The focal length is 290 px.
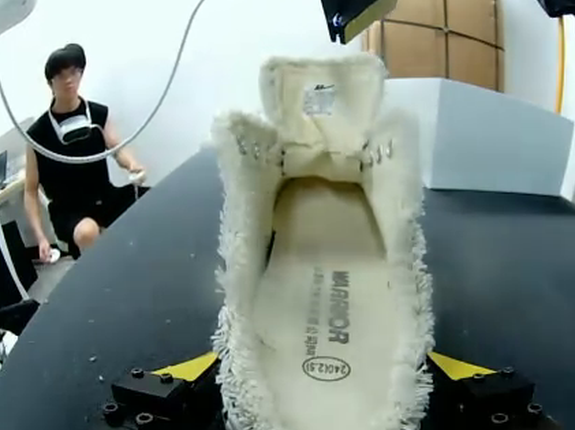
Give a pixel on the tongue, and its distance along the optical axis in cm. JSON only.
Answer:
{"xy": [320, 96], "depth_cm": 17.5}

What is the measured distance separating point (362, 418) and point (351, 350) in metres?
0.03

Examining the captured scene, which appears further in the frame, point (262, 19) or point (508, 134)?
point (262, 19)

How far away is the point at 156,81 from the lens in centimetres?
138.1

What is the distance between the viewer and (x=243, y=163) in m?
0.12

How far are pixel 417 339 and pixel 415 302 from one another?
0.01 metres

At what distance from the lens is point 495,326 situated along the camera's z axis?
0.402 feet

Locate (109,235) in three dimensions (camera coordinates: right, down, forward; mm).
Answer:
(-189, 14, 264)

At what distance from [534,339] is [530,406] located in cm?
9.3

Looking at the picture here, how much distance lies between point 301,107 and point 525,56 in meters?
1.70

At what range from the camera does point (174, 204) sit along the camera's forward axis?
32.5 cm

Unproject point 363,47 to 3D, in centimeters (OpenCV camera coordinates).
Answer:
(34.8, -86.5, 125.0)

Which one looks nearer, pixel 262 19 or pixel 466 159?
pixel 466 159

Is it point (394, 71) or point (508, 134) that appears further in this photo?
point (394, 71)

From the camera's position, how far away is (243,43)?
1.30 metres

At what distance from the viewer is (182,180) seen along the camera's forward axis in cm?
41.5

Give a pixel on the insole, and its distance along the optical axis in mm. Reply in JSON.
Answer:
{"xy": [324, 302], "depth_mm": 126}

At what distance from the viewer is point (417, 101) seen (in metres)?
0.34

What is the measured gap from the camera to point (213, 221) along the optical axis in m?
0.27
